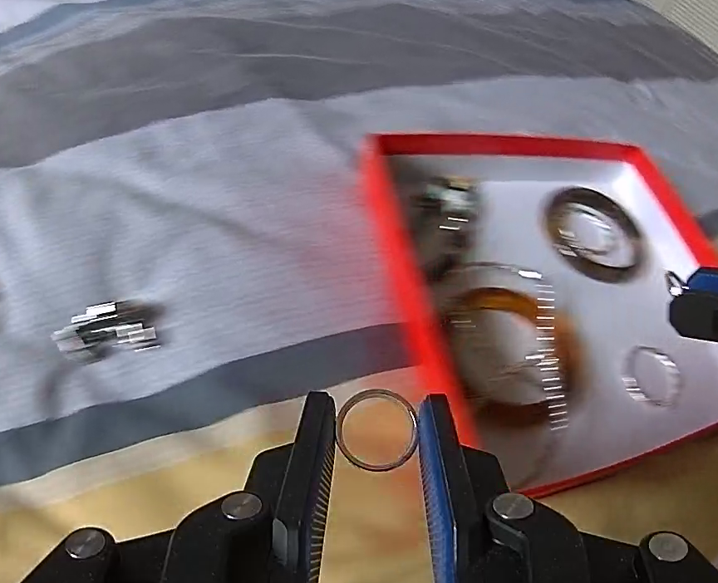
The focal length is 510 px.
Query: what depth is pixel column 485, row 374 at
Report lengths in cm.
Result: Somewhere near 23.5 centimeters.
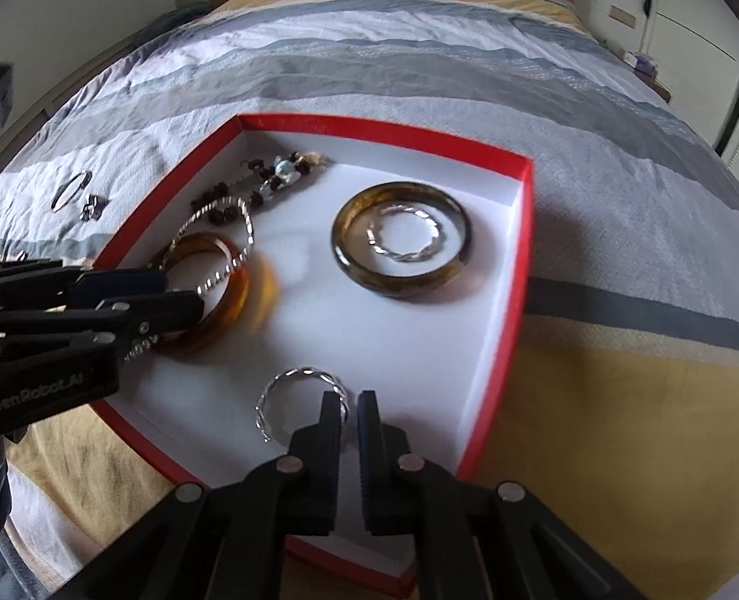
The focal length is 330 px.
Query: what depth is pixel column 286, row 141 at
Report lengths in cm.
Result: Somewhere near 20.3 centimeters.
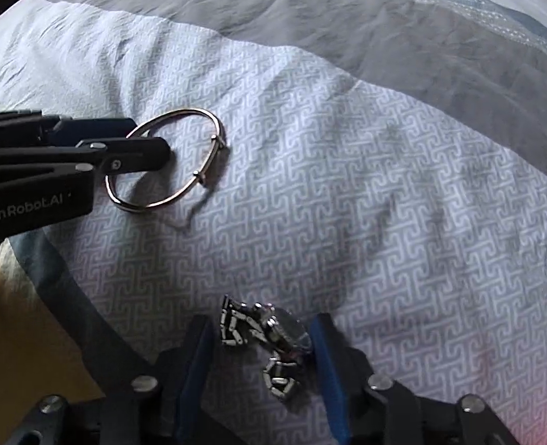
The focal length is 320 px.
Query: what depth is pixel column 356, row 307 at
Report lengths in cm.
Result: Somewhere near 10.8 centimeters.
